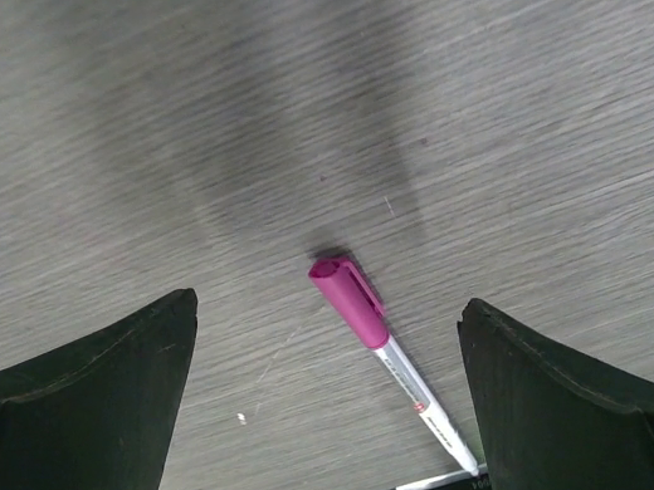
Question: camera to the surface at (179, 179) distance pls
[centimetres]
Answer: It's about 15.4 cm away.

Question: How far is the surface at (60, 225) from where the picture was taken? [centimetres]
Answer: Roughly 16.1 cm.

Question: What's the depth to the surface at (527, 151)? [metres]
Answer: The camera is 0.158 m from the surface at (527, 151).

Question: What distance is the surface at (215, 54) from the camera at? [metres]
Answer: The surface at (215, 54) sits about 0.133 m away.

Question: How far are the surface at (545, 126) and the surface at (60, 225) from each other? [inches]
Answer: The distance is about 6.2 in.

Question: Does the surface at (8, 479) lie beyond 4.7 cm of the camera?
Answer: Yes

